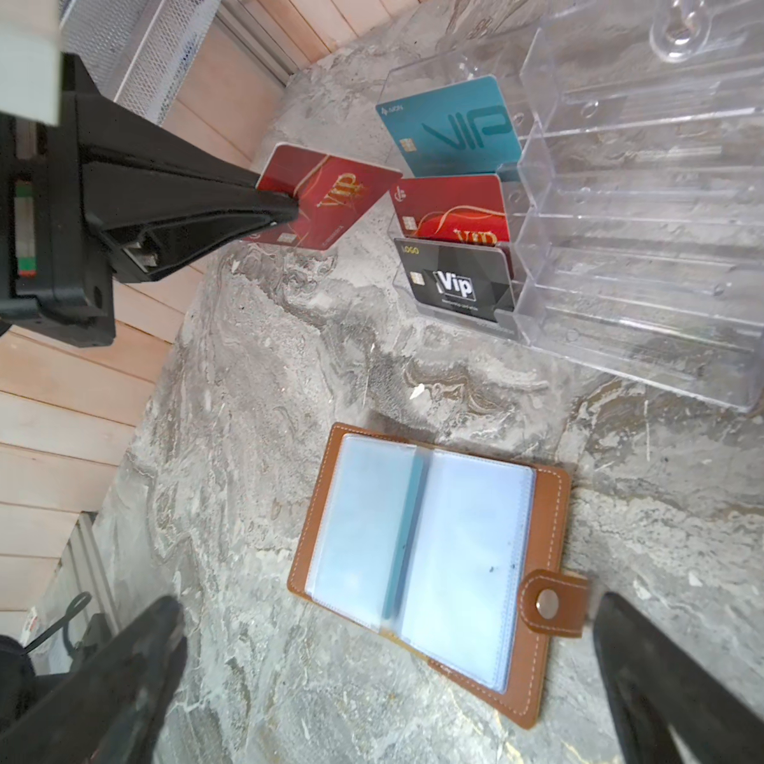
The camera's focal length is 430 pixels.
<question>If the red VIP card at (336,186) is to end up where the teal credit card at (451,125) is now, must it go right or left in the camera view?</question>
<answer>right</answer>
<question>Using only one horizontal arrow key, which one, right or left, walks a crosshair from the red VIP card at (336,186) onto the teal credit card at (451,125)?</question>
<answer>right</answer>
